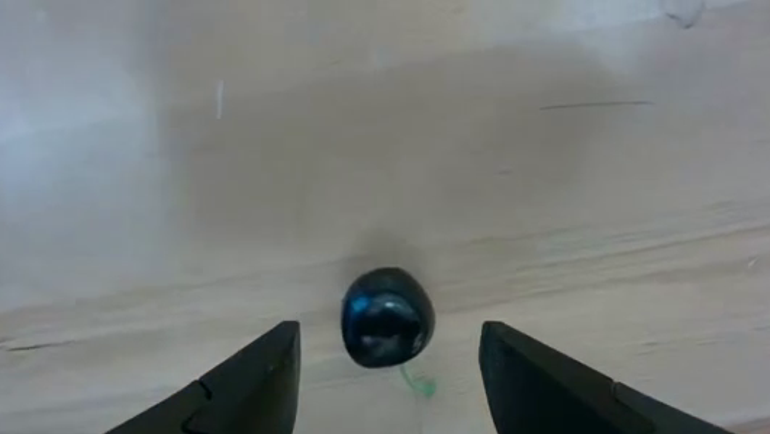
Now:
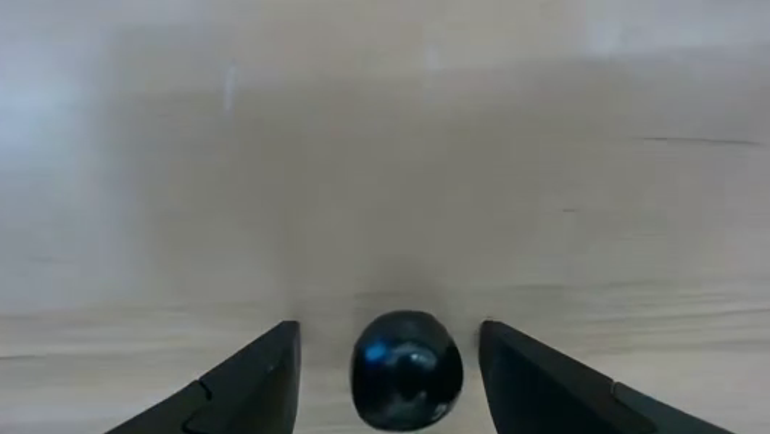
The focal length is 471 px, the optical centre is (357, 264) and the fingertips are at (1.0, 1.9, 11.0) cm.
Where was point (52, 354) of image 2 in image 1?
[92, 338]
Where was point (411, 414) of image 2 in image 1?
[394, 352]
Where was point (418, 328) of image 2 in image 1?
[393, 280]
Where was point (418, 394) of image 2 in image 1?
[398, 335]
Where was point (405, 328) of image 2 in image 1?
[383, 281]
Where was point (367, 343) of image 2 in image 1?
[352, 296]
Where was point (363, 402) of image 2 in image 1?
[354, 349]
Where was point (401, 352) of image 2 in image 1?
[380, 301]
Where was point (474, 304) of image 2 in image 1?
[439, 258]
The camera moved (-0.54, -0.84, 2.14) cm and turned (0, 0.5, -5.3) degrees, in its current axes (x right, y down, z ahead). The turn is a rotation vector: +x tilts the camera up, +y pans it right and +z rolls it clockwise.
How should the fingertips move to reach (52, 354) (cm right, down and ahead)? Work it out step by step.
In image 1: (92, 338)
Lens distortion: small
With the camera's turn undone = (92, 338) rotated by (0, -0.5, 5.3) degrees = (81, 313)
Shift in y = 313 - 354 = -41 px
Pixels from centre = 313 - 264 = 49 px
Depth = (focal length * move down - pixels from centre * move ahead) / shift = (471 * (-0.84) - 49 * 2.14) / (-41) = (-395.64 - 104.86) / (-41) = -500.5 / (-41) = 12.2 cm
Right of the camera = (x - centre x) * depth / focal length = (52 - 357) * 12.2 / 471 = -7.9 cm
Down from the camera = (y - centre y) * depth / focal length = (354 - 264) * 12.2 / 471 = 2.3 cm
Offset = (right, down, depth) - fingertips = (-7.9, 2.3, 12.2) - (1.0, 1.9, 11.0) = (-8.9, 0.4, 1.2) cm
If I closed now, would that point be between the fingertips? no
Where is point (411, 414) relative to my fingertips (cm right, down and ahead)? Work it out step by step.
In image 1: (394, 352)
Lens distortion: small
With the camera's turn undone = (394, 352) rotated by (0, -0.5, 5.3) degrees = (382, 355)
Shift in y = 355 - 414 = -59 px
Pixels from centre = 355 - 264 = 91 px
Depth = (focal length * move down - pixels from centre * move ahead) / shift = (471 * (-0.84) - 91 * 2.14) / (-59) = (-395.64 - 194.74) / (-59) = -590.38 / (-59) = 10.0 cm
Right of the camera = (x - centre x) * depth / focal length = (411 - 357) * 10.0 / 471 = 1.1 cm
Down from the camera = (y - centre y) * depth / focal length = (414 - 264) * 10.0 / 471 = 3.2 cm
Offset = (right, down, depth) - fingertips = (1.1, 3.2, 10.0) - (1.0, 1.9, 11.0) = (0.1, 1.3, -1.0) cm
If I closed now, would that point be between the fingertips? yes
